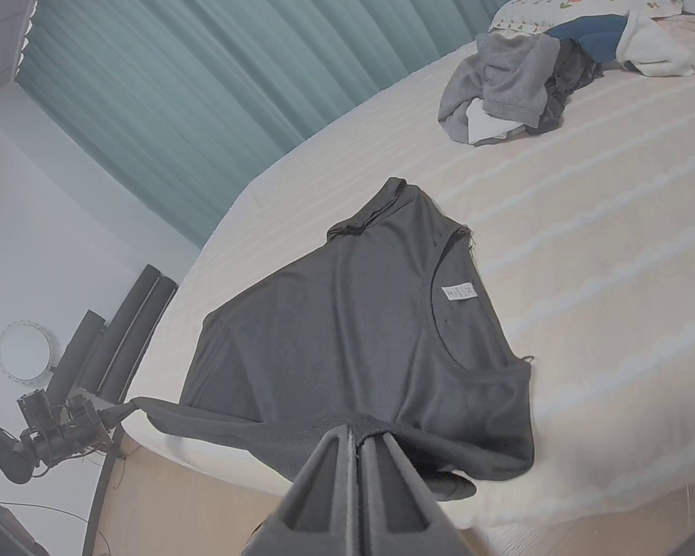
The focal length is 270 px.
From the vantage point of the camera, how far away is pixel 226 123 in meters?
1.665

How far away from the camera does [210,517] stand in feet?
2.502

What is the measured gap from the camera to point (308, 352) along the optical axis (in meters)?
0.353

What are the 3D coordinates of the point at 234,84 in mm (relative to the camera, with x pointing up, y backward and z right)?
(1240, -1454, -721)

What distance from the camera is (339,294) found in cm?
38.5

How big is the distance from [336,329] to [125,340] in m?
2.344

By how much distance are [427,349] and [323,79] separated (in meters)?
1.729

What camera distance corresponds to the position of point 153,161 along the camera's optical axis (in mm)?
1889

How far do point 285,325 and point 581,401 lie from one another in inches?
15.08

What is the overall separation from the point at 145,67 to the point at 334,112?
138.1cm

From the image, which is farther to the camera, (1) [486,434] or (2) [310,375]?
(2) [310,375]

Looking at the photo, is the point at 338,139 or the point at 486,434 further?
the point at 338,139

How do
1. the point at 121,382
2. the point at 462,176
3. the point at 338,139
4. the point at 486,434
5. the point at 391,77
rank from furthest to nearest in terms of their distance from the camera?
the point at 121,382 → the point at 391,77 → the point at 338,139 → the point at 462,176 → the point at 486,434

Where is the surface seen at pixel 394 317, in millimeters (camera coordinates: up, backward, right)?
(-44, -301, 52)

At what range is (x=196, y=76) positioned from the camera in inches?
55.23

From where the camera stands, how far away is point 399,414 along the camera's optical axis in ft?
0.731

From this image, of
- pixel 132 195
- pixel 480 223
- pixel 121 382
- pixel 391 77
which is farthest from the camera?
pixel 132 195

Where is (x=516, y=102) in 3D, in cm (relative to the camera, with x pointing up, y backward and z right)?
(25.2, -31.2, 24.0)

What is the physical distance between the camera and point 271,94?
150.8 centimetres

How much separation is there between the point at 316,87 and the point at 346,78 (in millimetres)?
193

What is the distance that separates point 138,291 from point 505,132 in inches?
105.87

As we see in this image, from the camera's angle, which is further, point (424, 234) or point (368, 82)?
point (368, 82)

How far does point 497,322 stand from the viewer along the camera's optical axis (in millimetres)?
225
